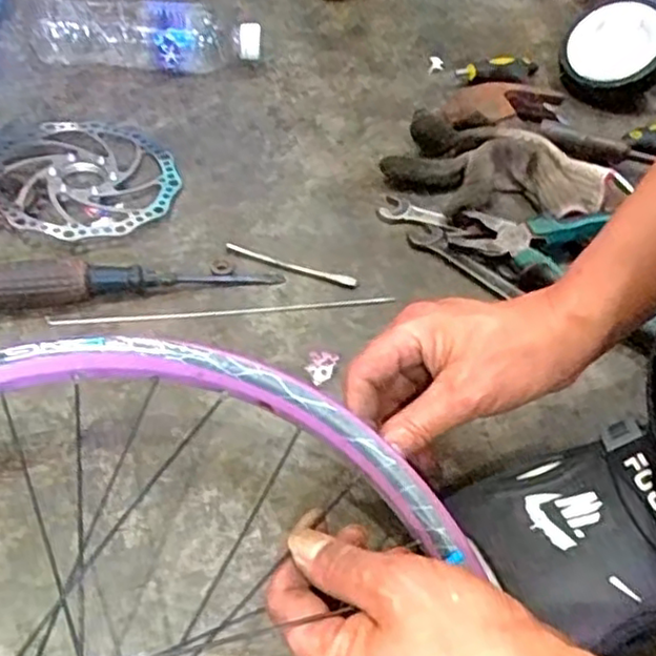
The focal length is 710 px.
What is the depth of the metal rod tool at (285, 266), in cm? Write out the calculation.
Edges: (226, 248), (358, 284)
Real size across the view: about 10.6 cm
Size in the image = sqrt((358 - 226)^2 + (284 - 248)^2) = 137 px
Depth = focal length * real size / size in the image = 710 * 10.6 / 137 = 54.9 cm
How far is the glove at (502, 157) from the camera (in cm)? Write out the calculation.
Edges: (387, 156), (624, 198)
Real size across the view: about 20.7 cm
Size in the image = sqrt((624 - 387)^2 + (198 - 156)^2) = 241 px
Depth = focal length * real size / size in the image = 710 * 20.7 / 241 = 61.0 cm
